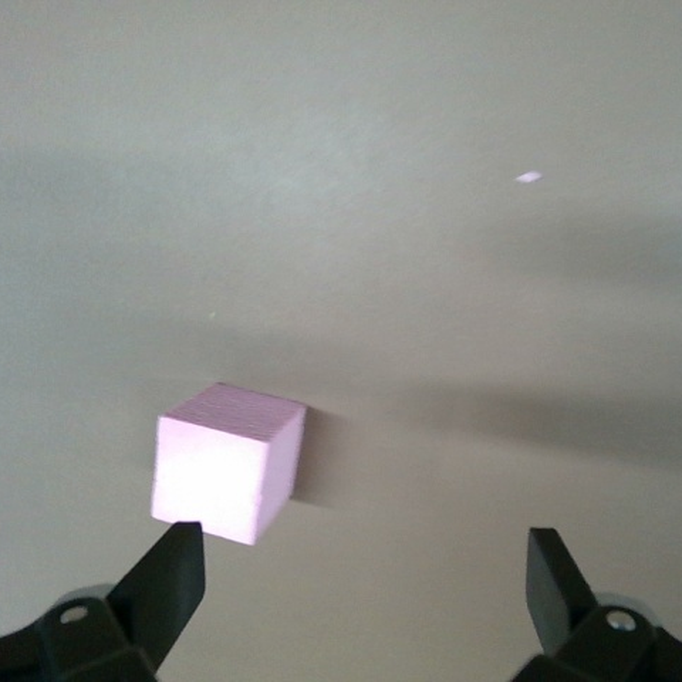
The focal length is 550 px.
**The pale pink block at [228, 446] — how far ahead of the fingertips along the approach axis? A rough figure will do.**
roughly 5in

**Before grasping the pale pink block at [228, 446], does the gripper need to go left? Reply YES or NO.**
YES

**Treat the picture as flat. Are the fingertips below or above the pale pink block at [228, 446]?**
below

